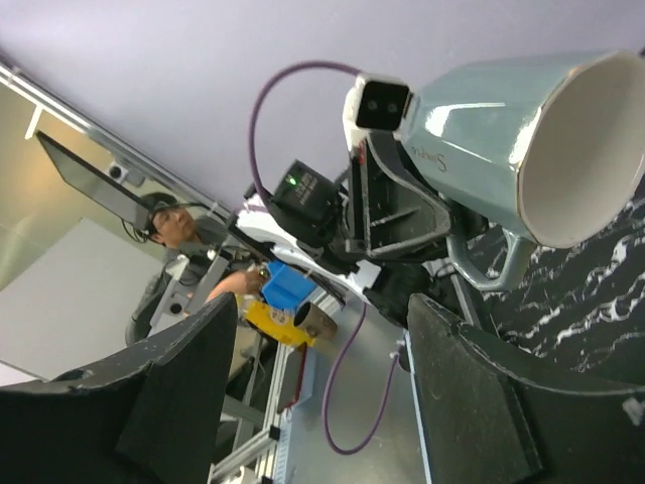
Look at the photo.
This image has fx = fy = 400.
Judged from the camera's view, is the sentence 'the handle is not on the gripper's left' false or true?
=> true
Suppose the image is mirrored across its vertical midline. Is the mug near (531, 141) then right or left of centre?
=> left
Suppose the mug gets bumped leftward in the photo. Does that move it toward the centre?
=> yes
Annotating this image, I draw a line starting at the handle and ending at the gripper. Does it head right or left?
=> left
